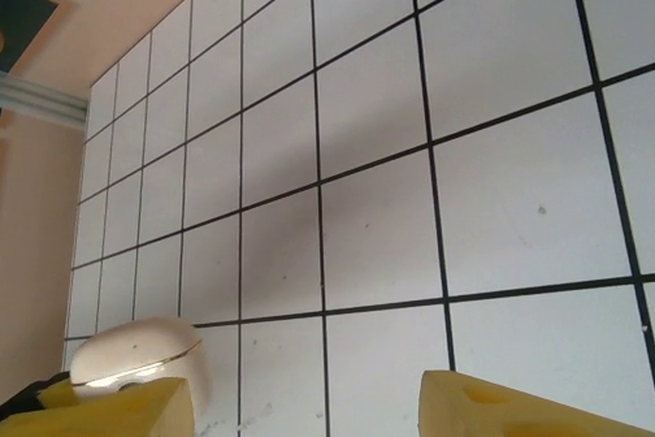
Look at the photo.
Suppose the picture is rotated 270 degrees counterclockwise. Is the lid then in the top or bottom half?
Top.

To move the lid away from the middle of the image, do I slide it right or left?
Left.

